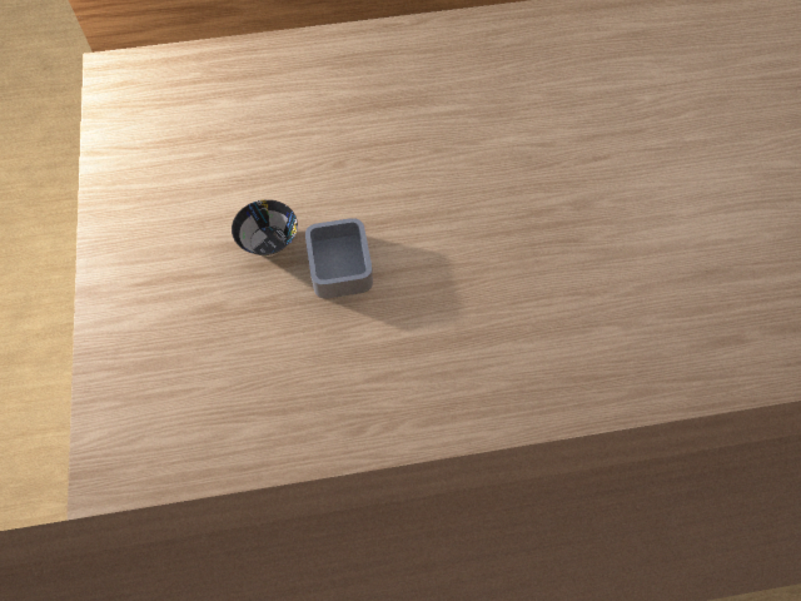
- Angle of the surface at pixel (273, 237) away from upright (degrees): 90°
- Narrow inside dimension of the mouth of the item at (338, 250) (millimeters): 70 millimetres
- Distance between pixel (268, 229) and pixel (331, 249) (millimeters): 101 millimetres
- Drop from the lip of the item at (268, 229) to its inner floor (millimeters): 38 millimetres
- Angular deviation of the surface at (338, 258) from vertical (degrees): 90°
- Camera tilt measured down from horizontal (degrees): 62°
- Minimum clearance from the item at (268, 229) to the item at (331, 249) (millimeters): 12 millimetres
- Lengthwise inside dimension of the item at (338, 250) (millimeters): 87 millimetres
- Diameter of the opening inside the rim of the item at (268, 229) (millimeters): 91 millimetres
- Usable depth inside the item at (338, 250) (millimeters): 34 millimetres
